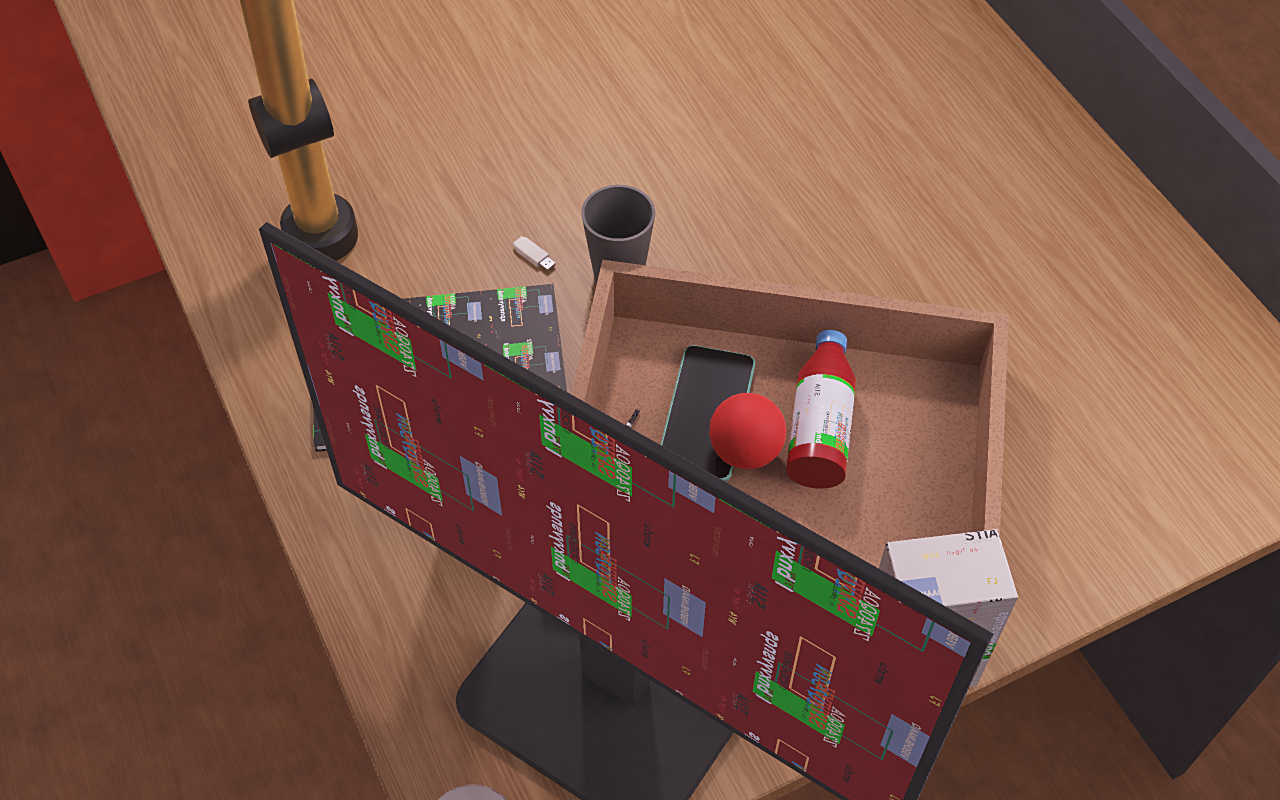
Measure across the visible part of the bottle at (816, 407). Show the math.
Real size ≈ 5.5 cm
Endpoints: (794, 405), (852, 412)
Size in pixels = √((852 − 794)² + (412 − 405)²) = 58 px
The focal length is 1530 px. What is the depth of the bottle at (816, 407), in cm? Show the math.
Distance = focal length × real size ÷ size in pixels = 1530 × 5.5 ÷ 58 = 145.1 cm
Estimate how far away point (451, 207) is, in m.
1.653
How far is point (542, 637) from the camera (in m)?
1.359
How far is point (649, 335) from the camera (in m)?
1.555
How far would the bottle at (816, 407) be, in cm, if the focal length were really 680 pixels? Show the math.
Distance = focal length × real size ÷ size in pixels = 680 × 5.5 ÷ 58 = 64.5 cm
